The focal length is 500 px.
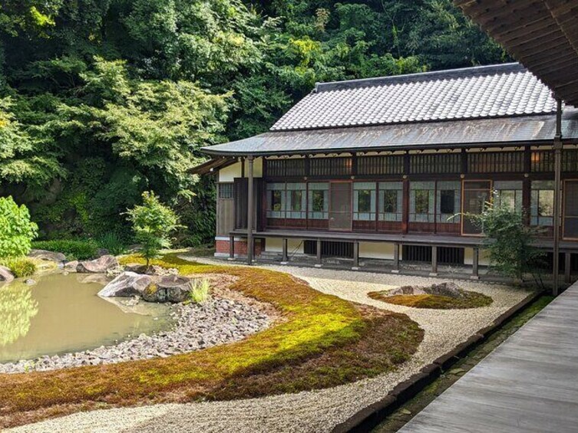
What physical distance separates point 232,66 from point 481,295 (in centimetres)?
1782

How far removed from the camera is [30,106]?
2103 cm

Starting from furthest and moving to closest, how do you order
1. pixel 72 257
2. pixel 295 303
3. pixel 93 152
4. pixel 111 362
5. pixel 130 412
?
pixel 93 152, pixel 72 257, pixel 295 303, pixel 111 362, pixel 130 412

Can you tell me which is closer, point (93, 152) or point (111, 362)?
point (111, 362)

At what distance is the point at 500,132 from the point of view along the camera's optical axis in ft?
45.4

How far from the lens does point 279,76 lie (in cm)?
2572

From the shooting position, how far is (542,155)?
44.7 ft

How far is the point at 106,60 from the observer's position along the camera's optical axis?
2210 centimetres

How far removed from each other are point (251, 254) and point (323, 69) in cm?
1292

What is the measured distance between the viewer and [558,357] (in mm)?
4622

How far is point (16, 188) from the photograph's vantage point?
2090 centimetres

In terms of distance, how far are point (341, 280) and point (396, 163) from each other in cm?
460

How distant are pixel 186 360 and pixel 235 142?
13.0m

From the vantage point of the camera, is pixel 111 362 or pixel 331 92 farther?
pixel 331 92

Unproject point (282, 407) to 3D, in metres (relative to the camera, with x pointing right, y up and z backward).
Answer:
(-0.06, -1.84, -4.85)

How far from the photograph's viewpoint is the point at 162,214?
1596 cm

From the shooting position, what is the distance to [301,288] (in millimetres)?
11676

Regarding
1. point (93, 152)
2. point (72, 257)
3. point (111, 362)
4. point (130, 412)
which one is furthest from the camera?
point (93, 152)

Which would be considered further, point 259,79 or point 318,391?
point 259,79

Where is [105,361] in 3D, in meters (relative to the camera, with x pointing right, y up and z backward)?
(-2.65, -2.09, -7.20)

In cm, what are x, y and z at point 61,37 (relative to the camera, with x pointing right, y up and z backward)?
(-1002, 789, -2190)

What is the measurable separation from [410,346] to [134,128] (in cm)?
1549

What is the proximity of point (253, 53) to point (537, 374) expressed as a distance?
23.6 metres
